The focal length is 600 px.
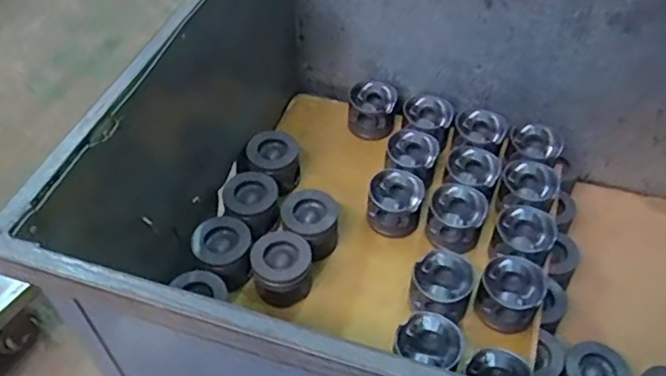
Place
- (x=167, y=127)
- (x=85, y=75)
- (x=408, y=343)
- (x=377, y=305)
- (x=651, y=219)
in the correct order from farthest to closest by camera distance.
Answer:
(x=85, y=75)
(x=651, y=219)
(x=167, y=127)
(x=377, y=305)
(x=408, y=343)

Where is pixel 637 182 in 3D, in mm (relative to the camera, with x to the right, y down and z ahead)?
(570, -10, 1133)

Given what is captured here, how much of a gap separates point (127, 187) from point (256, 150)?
0.230m

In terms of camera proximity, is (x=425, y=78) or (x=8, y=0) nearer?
(x=425, y=78)

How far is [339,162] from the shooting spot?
1116 mm

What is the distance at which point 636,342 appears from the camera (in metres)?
1.028

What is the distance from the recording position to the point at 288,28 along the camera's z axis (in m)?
1.127

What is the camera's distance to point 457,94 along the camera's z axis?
1.123 metres

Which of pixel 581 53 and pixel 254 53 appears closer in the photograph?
pixel 581 53

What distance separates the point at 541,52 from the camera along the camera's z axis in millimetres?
1005

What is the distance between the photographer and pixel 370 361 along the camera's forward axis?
1.506ft

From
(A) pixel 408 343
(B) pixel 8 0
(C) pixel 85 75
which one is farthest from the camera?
(B) pixel 8 0

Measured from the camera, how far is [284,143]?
1.029m

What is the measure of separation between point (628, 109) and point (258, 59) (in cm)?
67.7

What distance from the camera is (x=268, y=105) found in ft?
4.098

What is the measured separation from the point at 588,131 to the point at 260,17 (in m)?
0.636

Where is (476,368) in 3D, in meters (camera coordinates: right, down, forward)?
(0.185, 0.234, 0.782)

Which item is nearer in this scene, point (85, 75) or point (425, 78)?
point (425, 78)

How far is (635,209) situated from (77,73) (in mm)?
1357

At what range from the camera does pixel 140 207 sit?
0.864 m

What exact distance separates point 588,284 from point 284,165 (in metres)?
0.572

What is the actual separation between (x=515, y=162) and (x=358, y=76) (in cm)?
34.0

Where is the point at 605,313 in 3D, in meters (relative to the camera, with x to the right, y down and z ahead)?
(0.471, 0.217, 1.049)
